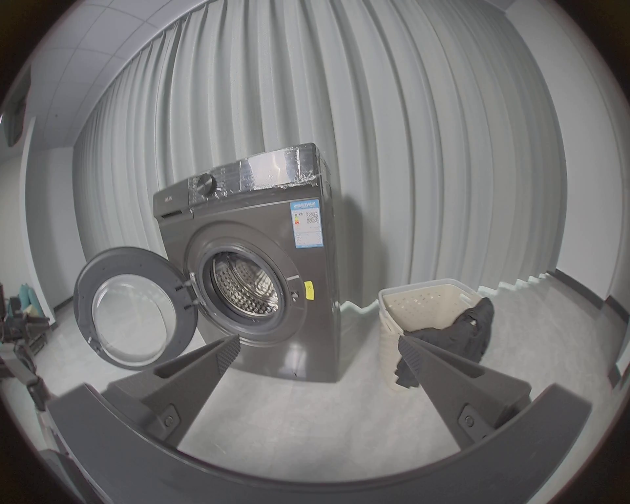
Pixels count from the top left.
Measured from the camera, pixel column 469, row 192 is 753 millimeters away.
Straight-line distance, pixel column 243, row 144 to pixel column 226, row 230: 680 millimeters.
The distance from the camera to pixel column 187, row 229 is 460 millimeters.
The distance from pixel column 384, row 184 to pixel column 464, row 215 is 521 millimeters.
